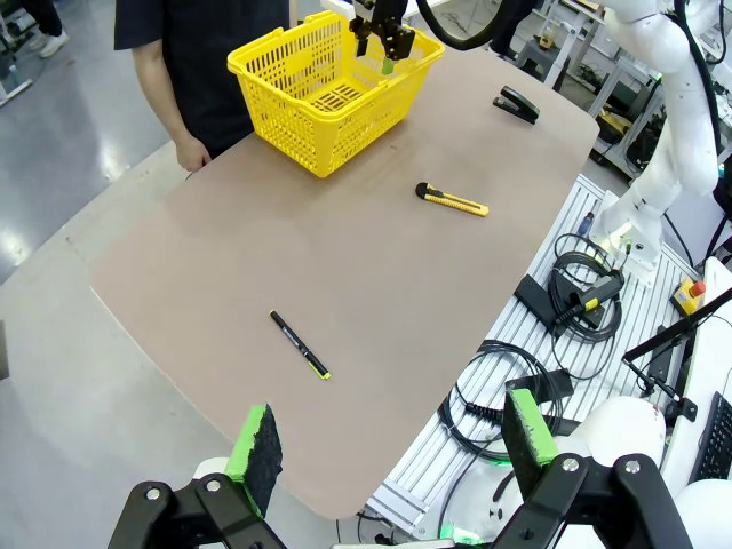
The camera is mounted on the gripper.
Input: what is distance of the spot at pixel (104, 395) to the camera
[feet]
Output: 4.3
Input: Quick one: depth of the spot at pixel (709, 273) (feet)?
Output: 2.9
Input: the camera and the spot at pixel (492, 301) less than 3 ft apart?
Output: yes
Input: In this picture, how far from the camera is the spot at pixel (522, 57) (feet)?
Output: 7.9
Input: For this image, determine the depth of the spot at pixel (79, 287). [feet]
Output: 5.0
